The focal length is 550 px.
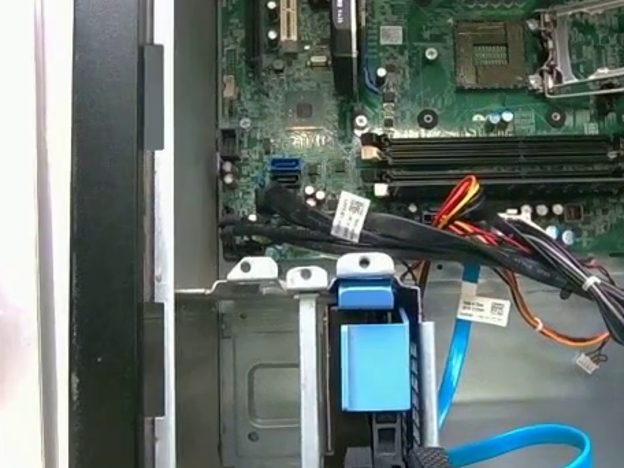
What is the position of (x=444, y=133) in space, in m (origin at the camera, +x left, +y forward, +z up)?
(-0.077, 0.314, 0.058)

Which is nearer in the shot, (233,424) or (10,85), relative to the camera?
(233,424)

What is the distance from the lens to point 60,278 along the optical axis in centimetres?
33.8

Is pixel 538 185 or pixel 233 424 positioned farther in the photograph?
pixel 233 424

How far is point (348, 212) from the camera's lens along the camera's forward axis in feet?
0.771

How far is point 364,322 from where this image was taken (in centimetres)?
16.7

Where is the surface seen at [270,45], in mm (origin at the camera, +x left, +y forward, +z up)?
(23, 323, 108)

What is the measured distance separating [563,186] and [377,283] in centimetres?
17.2

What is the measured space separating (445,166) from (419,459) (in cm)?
19.7

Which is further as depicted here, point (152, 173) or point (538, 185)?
point (538, 185)

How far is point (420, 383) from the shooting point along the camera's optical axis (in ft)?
0.559

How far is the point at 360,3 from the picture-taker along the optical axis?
9.97 inches

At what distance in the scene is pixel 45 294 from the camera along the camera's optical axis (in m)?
0.337

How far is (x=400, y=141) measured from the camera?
306mm

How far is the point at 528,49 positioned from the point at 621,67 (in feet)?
0.173

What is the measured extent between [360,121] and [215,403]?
0.180 meters

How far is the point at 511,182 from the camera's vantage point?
0.895 ft

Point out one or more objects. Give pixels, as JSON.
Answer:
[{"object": "blue flat cable", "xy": [524, 456]}]
